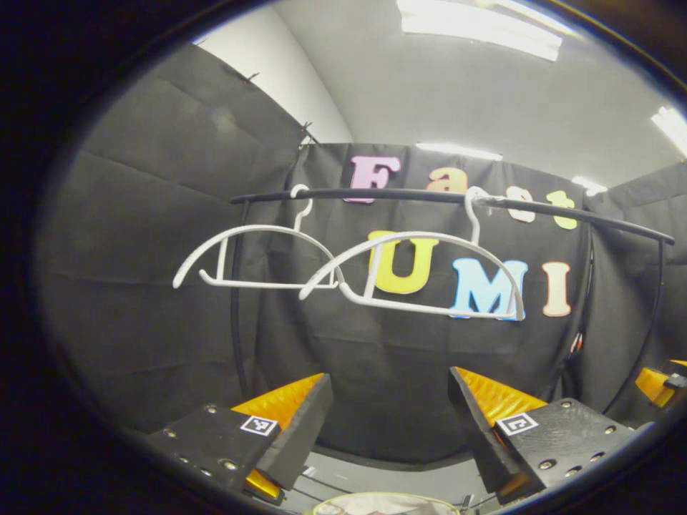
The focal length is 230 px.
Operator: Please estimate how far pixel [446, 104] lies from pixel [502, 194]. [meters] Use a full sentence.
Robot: Pixel [446, 104] and pixel [502, 194] sit about 1.955m from each other.
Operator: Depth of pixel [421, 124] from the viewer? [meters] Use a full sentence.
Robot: Pixel [421, 124] has a depth from the camera of 2.340m.
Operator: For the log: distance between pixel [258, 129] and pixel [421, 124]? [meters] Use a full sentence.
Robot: The 3D distance between pixel [258, 129] and pixel [421, 124] comes to 2.280m.
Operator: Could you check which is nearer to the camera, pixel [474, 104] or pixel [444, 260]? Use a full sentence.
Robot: Depth-wise, of pixel [474, 104] and pixel [444, 260], the nearer is pixel [444, 260].
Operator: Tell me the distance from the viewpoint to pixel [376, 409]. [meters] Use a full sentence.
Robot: From the viewpoint of this photo, pixel [376, 409] is 0.797m away.
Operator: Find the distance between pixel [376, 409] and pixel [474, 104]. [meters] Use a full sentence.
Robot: The segment joining pixel [376, 409] and pixel [474, 104] has a length of 3.153m.
